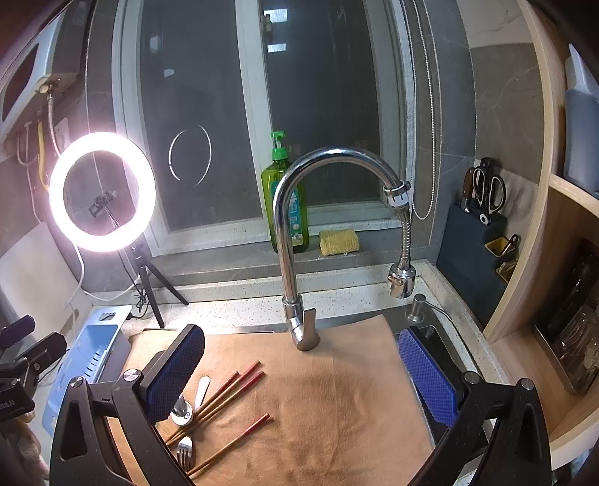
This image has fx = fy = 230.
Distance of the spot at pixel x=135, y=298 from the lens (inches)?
I'd say 21.8in.

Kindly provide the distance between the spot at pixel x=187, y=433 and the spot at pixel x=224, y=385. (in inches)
About 4.2in, straight-line.

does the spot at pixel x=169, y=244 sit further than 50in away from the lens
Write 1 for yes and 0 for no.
0

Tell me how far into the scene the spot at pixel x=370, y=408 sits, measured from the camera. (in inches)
Estimated at 10.7in.

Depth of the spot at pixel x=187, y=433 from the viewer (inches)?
Its depth is about 9.6in.

